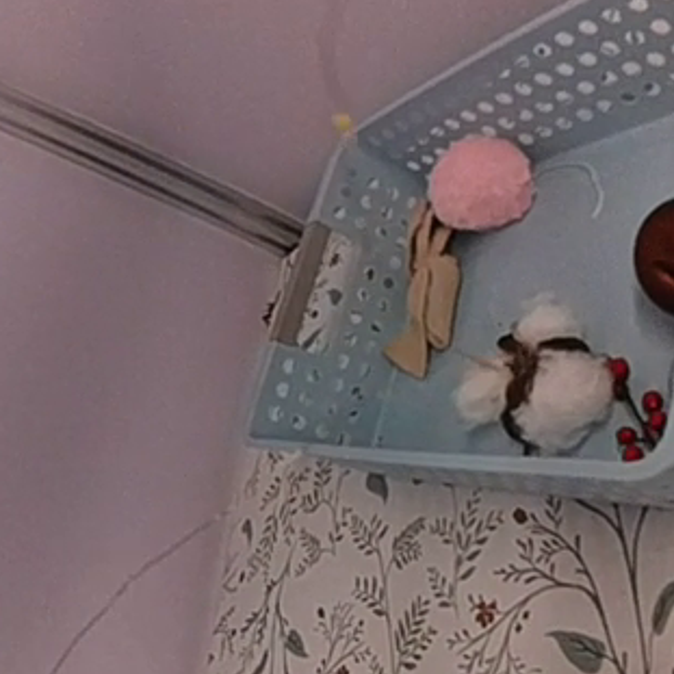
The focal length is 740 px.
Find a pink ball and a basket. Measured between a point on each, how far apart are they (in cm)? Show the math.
Pink ball: pixel (480, 180), depth ≈ 38.3 cm
Basket: pixel (657, 85), depth ≈ 30.4 cm
Offset in the image plane ≈ 7.9 cm
Depth offset = 38.3 − 30.4 = 7.9 cm
Straight-line distance = √(offset in the image plane² + depth offset²) = √(7.9² + 7.9²) = 11.2 cm
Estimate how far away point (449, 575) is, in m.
0.355
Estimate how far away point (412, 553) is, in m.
0.385
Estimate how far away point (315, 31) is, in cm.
53.5
